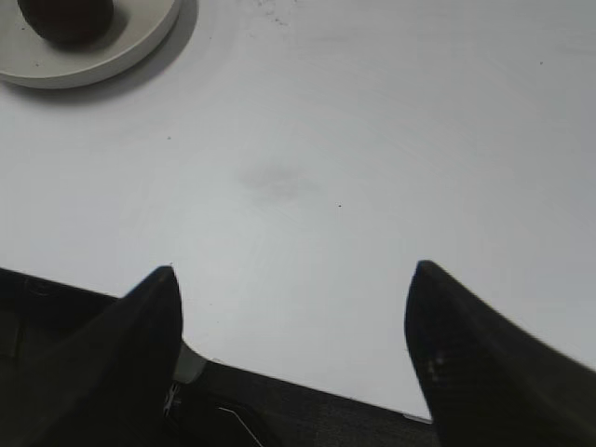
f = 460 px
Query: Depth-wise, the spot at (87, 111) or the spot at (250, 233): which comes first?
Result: The spot at (250, 233)
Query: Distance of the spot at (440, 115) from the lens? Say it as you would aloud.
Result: Thirty-seven centimetres
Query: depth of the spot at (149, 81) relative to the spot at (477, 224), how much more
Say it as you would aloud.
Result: Eight centimetres
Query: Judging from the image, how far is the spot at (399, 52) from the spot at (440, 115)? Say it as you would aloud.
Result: Seven centimetres
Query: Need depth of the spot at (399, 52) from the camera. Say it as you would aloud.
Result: Forty centimetres
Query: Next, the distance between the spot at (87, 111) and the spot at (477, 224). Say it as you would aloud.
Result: Thirty-four centimetres
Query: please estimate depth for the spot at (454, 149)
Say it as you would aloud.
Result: Thirty-six centimetres
